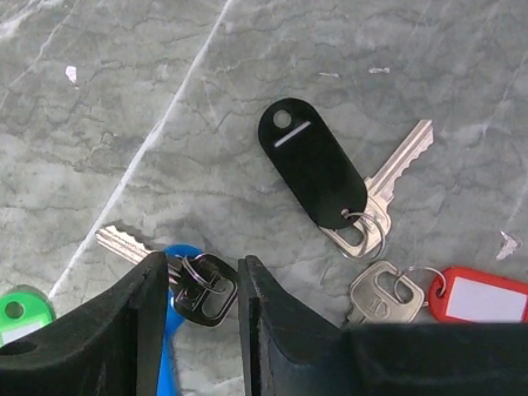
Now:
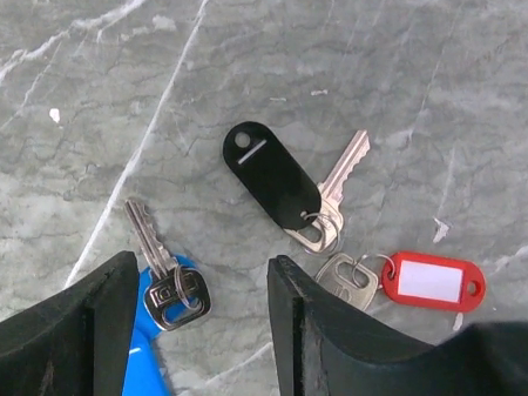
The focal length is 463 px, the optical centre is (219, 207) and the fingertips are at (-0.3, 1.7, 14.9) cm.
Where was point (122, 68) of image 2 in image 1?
[151, 25]
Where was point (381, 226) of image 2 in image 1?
[436, 234]
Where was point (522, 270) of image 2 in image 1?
out of view
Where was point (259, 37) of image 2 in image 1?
out of view
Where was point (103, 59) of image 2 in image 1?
[130, 12]
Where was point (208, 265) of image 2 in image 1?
[229, 259]
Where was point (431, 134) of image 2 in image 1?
[510, 131]
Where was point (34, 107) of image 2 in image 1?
[49, 63]
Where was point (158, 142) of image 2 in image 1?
[185, 114]
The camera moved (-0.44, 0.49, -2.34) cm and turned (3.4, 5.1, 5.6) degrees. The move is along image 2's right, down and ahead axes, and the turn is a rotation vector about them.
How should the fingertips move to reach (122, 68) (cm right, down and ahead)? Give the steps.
Match in image 1: (151, 25)
Lens distortion: small
With the camera's turn undone = (151, 25) rotated by (-3.4, -5.1, -5.6) degrees = (94, 62)
Parallax in x = 94 - 122 = -28 px
Pixels from centre = 94 - 219 = -125 px
Depth = (focal length * move right - pixels from centre * move ahead) / parallax = (463 * (-0.44) - (-125) * (-2.34)) / (-28) = (-203.72 - 292.5) / (-28) = -496.22 / (-28) = 17.7 cm
Right of the camera = (x - centre x) * depth / focal length = (122 - 219) * 17.7 / 463 = -3.7 cm
Down from the camera = (y - centre y) * depth / focal length = (68 - 207) * 17.7 / 463 = -5.3 cm
Offset = (right, down, depth) - fingertips = (-3.7, -5.3, 17.7) - (-0.3, 1.7, 14.9) = (-3.4, -7.0, 2.8) cm
Between the fingers? no
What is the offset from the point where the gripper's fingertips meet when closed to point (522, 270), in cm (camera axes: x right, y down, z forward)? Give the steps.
Match in image 1: out of view, so can't triangulate
Depth by eye ≈ 20.2 cm
Right of the camera ≈ 13.4 cm
Down from the camera ≈ 2.8 cm
Offset = (right, down, depth) - fingertips = (13.4, 2.8, 20.2) - (-0.3, 1.7, 14.9) = (13.7, 1.1, 5.3) cm
Between the fingers? no
